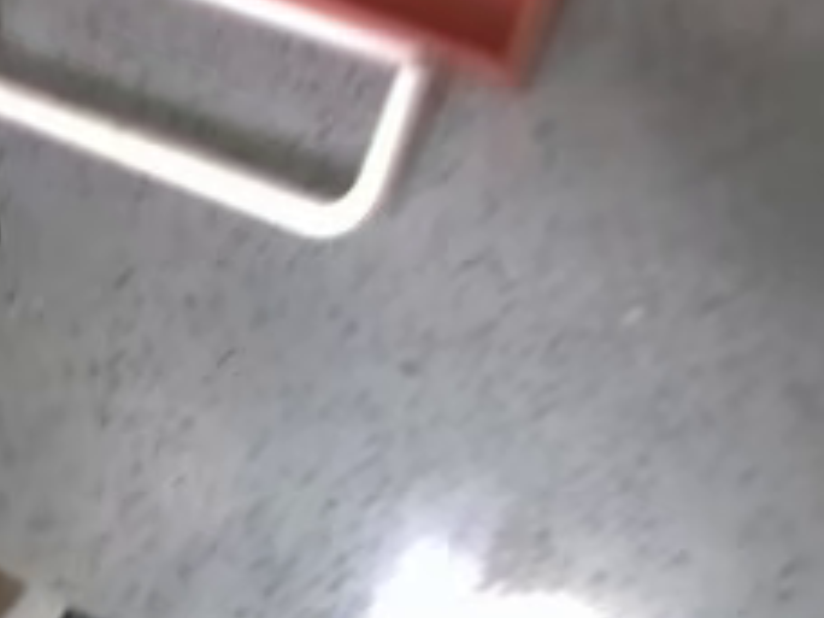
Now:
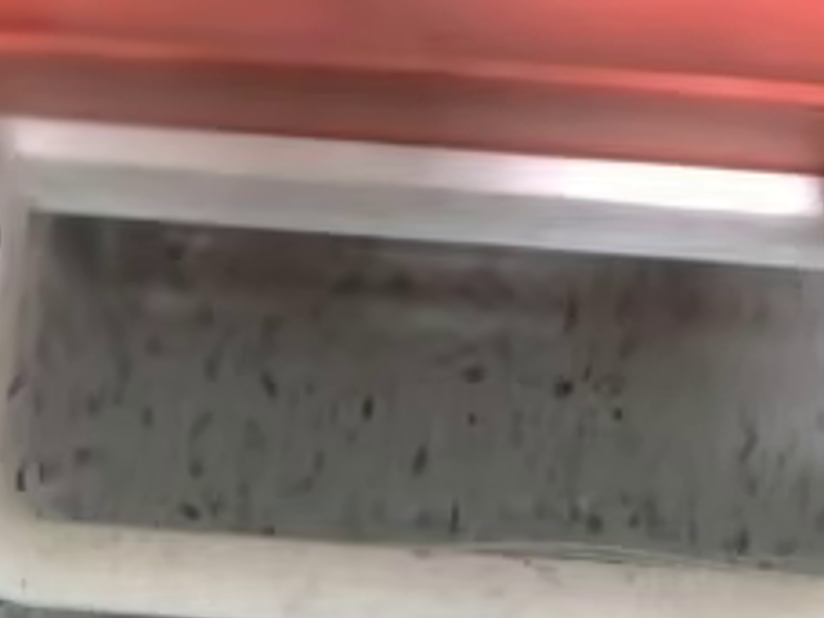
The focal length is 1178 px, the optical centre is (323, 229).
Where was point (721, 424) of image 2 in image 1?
hidden
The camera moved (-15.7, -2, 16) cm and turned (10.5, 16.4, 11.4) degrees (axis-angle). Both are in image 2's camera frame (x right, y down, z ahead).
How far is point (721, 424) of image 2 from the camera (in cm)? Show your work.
Same point in image 1: hidden, so can't triangulate
Estimated depth ≈ 18.0 cm
